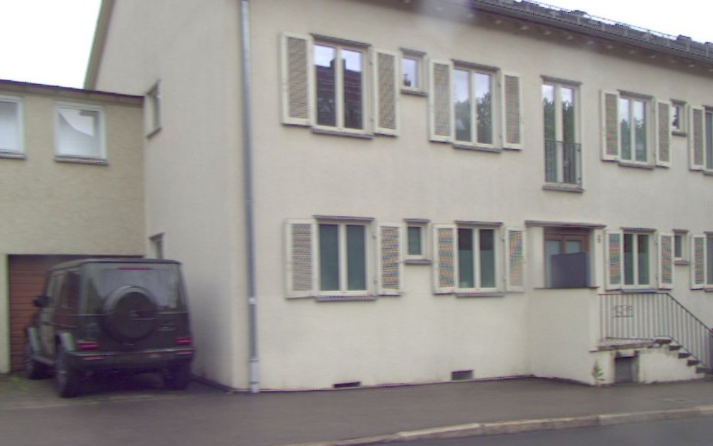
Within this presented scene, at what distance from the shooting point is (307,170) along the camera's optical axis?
11610 mm

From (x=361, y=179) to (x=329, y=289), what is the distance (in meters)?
1.91

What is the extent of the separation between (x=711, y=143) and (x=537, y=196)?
252 inches

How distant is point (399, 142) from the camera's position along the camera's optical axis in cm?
1269

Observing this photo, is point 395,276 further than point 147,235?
No

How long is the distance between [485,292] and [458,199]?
1779 millimetres

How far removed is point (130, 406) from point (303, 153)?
15.3 ft

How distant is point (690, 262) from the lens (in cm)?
1700

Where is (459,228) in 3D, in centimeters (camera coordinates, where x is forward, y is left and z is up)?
(1530, -218, -12)

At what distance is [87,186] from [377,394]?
277 inches

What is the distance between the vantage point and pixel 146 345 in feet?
32.6

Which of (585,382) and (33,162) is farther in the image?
(33,162)

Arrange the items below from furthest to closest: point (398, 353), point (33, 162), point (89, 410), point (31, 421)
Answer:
point (33, 162)
point (398, 353)
point (89, 410)
point (31, 421)

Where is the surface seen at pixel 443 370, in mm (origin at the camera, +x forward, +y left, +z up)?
(12803, -1578, -2584)

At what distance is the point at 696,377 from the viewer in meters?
13.6

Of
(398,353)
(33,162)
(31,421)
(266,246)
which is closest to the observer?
(31,421)

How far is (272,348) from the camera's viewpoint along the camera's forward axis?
36.0 feet

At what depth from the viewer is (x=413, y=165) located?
12.8 meters

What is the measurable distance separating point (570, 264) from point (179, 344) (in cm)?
743

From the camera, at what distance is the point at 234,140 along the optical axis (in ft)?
35.9

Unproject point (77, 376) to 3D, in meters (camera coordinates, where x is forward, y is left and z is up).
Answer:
(9.38, 3.86, -2.03)

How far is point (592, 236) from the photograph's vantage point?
49.5ft

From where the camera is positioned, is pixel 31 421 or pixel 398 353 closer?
pixel 31 421
